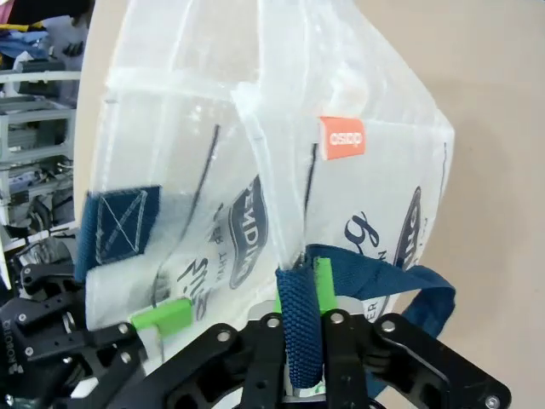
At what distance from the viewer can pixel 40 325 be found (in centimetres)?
13.1

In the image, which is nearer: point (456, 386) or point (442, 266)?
point (456, 386)

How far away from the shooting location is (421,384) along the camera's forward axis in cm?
7.8

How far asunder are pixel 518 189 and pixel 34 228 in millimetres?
3236

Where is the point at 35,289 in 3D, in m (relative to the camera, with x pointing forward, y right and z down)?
(0.156, -0.157, 0.052)

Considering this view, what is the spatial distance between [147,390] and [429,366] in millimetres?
81

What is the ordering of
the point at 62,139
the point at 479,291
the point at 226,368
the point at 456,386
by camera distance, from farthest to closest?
the point at 62,139 > the point at 479,291 > the point at 226,368 > the point at 456,386

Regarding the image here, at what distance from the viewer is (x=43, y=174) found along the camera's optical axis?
2044mm

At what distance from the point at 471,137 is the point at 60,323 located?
1.282ft

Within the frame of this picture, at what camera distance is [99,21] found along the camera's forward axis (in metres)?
0.493

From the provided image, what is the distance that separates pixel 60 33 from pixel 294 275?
3393 millimetres

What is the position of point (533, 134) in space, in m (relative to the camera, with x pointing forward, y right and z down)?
(0.241, 0.282, -0.083)

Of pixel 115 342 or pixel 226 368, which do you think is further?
pixel 115 342

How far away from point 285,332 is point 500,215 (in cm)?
31.1

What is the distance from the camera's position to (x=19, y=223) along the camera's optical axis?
7.513ft

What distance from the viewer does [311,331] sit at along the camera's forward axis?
94 millimetres

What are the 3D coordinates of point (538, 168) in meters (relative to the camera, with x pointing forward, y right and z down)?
(0.246, 0.290, -0.046)

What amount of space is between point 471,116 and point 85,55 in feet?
2.342

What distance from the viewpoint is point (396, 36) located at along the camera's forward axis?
288 millimetres

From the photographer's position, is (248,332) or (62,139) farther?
(62,139)

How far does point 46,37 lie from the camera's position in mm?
2218

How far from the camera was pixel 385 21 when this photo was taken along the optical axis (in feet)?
0.947

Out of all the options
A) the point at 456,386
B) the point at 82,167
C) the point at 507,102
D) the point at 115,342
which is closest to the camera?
the point at 456,386
